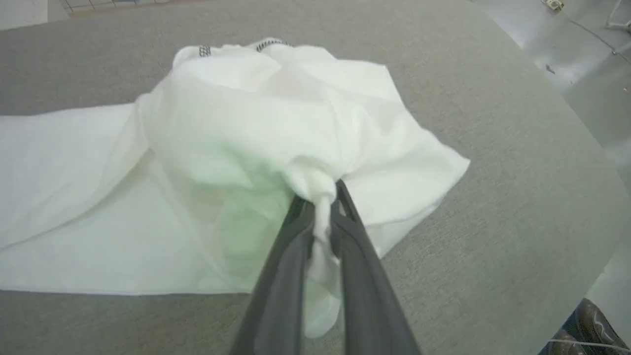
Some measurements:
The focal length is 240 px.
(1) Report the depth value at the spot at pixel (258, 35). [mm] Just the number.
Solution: 280
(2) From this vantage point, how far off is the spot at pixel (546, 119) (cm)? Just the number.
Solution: 35
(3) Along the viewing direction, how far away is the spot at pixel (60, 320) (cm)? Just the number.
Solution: 14
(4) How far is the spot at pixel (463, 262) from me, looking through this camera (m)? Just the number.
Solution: 0.22
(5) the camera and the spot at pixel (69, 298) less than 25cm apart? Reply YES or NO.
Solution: YES
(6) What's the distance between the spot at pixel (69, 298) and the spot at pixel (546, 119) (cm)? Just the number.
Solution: 56
